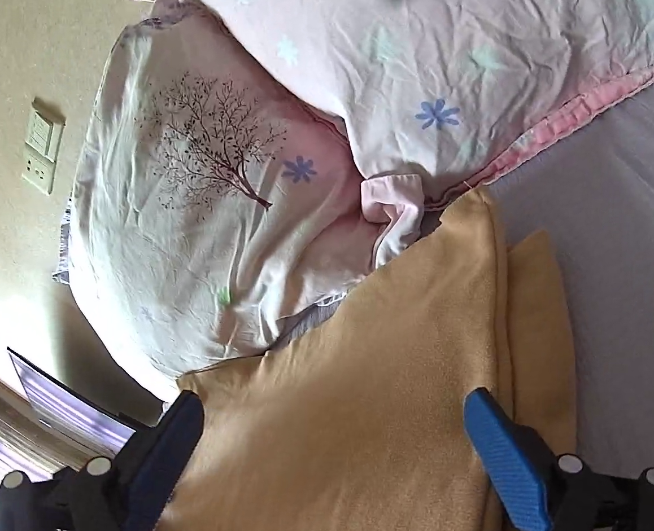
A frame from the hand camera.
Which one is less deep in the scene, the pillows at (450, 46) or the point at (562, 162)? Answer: The pillows at (450, 46).
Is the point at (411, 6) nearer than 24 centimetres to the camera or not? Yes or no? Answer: Yes.
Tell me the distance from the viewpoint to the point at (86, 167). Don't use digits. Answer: Thirty centimetres.
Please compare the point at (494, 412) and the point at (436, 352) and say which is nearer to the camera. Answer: The point at (494, 412).
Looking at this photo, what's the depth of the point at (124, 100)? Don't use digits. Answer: Twenty-six centimetres.
